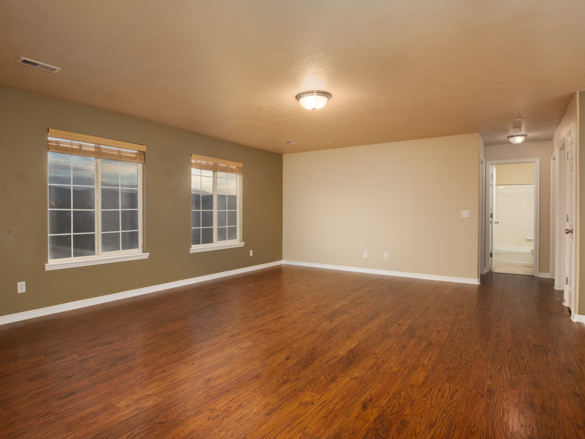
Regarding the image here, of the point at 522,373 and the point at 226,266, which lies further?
the point at 226,266

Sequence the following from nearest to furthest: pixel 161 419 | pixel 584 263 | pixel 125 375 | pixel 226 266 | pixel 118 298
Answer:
pixel 161 419
pixel 125 375
pixel 584 263
pixel 118 298
pixel 226 266

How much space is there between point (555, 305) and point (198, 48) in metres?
5.21

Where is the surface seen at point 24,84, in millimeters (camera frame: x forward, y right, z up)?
(3551, -2831, 1430)

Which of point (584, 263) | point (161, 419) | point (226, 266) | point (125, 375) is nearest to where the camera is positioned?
point (161, 419)

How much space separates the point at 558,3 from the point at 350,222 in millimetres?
5024

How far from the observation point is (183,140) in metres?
5.51

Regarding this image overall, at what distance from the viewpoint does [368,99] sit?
394 cm

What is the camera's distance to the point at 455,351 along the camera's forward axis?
2.98 meters

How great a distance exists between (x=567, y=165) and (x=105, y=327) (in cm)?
597

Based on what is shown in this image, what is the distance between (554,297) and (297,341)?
4.06 meters

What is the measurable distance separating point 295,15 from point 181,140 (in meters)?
3.65

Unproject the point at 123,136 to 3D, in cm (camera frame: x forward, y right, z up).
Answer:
(470, -236, 116)

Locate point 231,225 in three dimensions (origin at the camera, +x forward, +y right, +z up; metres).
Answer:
(6.63, -1.20, -0.11)

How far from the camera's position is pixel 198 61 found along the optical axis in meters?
3.02

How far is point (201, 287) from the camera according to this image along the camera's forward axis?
5363 millimetres

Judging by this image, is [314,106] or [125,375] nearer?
[125,375]

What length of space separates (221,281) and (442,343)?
3.81 meters

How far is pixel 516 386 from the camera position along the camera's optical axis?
7.81ft

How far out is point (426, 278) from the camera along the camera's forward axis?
6.12 metres

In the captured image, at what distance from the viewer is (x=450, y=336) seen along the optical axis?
3.35m

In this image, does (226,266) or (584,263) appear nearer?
(584,263)

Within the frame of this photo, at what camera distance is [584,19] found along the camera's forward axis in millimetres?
2342
